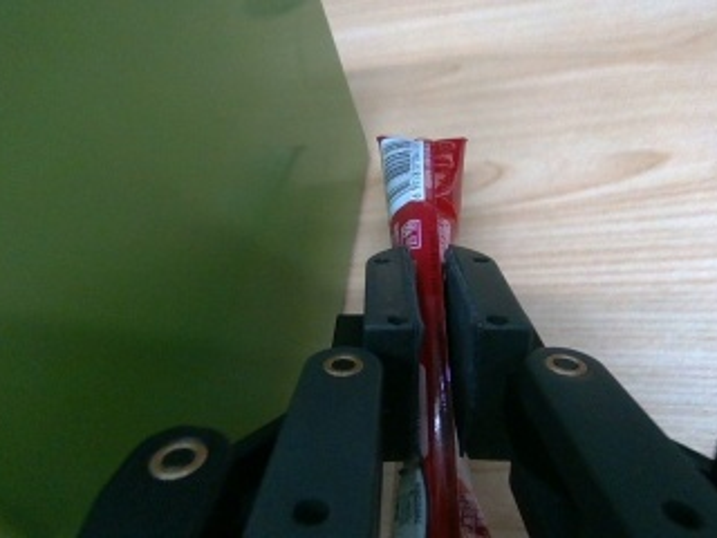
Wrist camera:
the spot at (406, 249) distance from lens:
10.2 centimetres
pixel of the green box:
(128, 225)
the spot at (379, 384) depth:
6.8 centimetres
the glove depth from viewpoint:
not in the image
